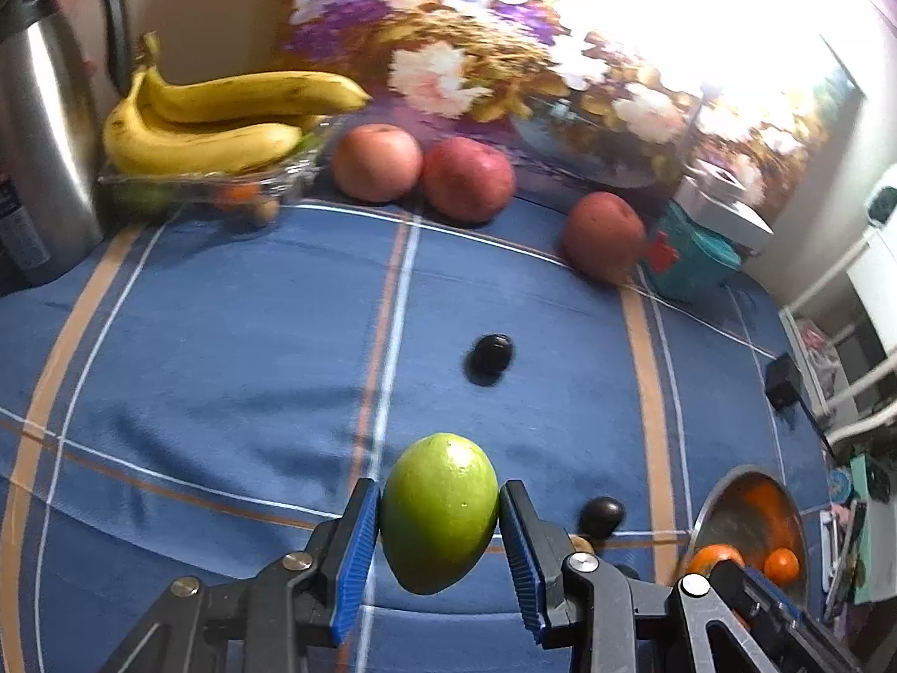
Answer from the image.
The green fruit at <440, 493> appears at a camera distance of 4 inches.
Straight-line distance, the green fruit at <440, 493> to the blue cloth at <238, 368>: 6 inches.
